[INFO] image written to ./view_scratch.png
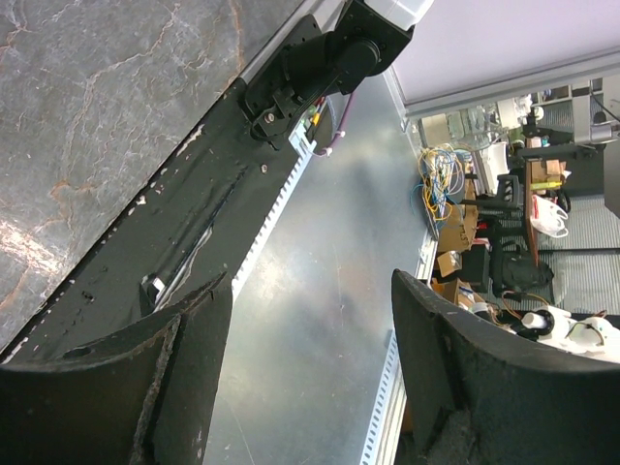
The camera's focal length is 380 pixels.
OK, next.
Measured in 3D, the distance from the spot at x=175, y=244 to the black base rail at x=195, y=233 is 0.021 m.
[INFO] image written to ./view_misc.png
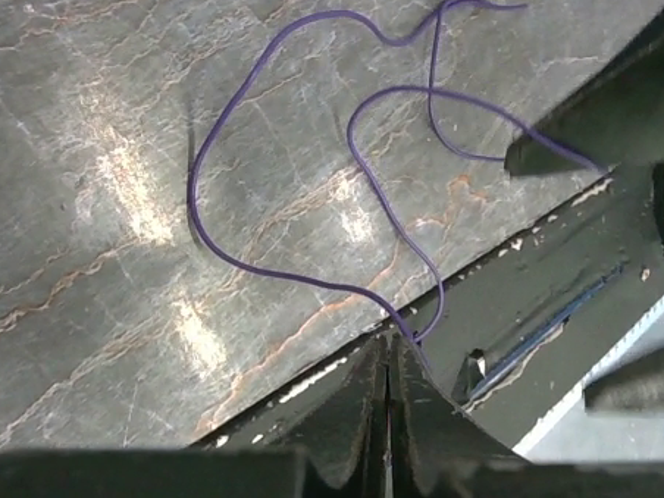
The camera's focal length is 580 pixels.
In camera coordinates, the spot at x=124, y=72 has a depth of 0.166 m.
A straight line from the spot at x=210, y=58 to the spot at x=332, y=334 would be 0.106 m long.
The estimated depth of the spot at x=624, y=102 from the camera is 0.170 m.
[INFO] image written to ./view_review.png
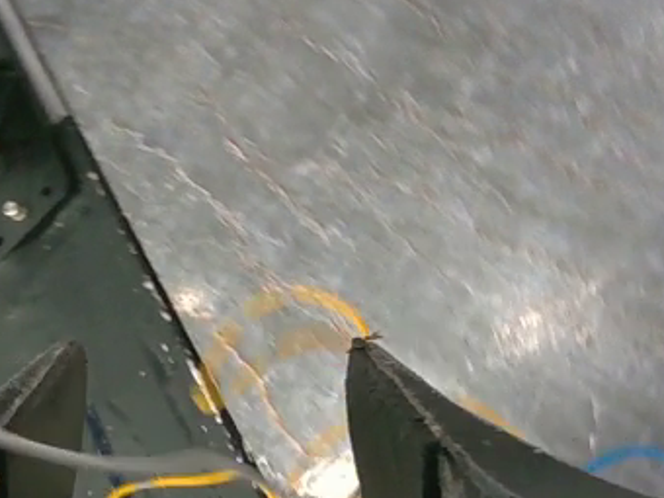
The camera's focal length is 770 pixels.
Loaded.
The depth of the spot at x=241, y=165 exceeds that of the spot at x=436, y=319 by 0.059 m.
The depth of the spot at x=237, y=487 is 0.294 m.
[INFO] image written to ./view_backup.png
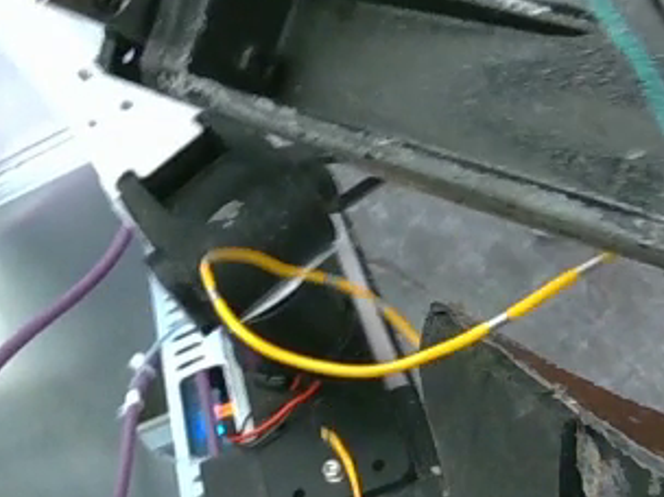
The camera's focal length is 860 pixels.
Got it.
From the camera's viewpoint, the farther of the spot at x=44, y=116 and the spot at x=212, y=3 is the spot at x=44, y=116.
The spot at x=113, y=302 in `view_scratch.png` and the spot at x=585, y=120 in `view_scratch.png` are 0.900 m apart.
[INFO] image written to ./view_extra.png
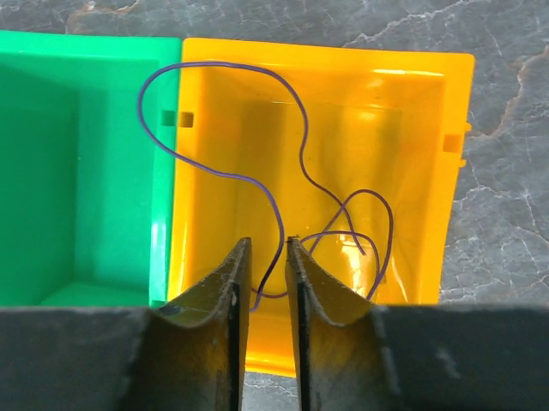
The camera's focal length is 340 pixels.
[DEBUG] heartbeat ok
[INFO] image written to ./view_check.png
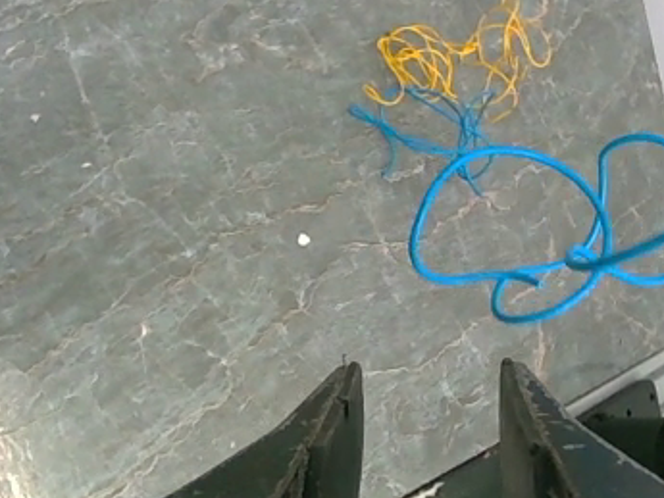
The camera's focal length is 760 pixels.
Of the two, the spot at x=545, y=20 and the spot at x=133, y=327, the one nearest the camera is the spot at x=133, y=327.
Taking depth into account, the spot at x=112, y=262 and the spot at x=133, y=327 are 0.029 m apart.
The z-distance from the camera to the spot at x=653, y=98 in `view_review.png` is 0.265 m.
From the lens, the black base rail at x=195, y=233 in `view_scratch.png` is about 0.321 m away.
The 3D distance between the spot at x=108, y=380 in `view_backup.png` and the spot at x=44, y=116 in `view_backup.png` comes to 0.281 m.
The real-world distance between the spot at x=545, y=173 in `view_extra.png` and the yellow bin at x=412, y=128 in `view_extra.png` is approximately 0.092 m.
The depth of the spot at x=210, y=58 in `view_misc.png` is 0.179 m.
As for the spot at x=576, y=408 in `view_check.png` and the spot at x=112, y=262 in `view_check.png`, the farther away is the spot at x=576, y=408 in `view_check.png`.
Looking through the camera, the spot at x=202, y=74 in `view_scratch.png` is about 0.341 m away.
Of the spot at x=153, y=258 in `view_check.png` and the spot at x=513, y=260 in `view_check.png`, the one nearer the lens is the spot at x=153, y=258 in `view_check.png`.
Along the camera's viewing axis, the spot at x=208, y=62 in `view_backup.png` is 0.121 m out.
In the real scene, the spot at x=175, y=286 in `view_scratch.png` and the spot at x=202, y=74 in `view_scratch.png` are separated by 0.190 m, point to point.
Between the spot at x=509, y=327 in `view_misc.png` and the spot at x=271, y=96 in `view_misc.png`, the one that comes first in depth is the spot at x=271, y=96 in `view_misc.png`.
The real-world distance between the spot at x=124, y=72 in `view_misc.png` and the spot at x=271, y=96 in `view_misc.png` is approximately 0.045 m.
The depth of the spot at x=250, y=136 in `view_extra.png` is 0.220 m.
